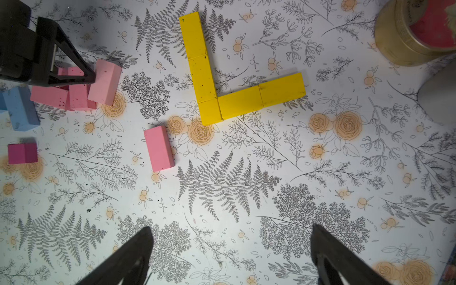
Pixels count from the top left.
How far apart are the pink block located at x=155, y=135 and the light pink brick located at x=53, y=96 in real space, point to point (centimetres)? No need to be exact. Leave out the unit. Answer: 18
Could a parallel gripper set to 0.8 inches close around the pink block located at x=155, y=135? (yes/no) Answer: No
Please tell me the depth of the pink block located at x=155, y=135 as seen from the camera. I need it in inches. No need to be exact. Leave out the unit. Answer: 9
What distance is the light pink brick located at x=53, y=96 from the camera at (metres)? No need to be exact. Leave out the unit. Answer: 0.25
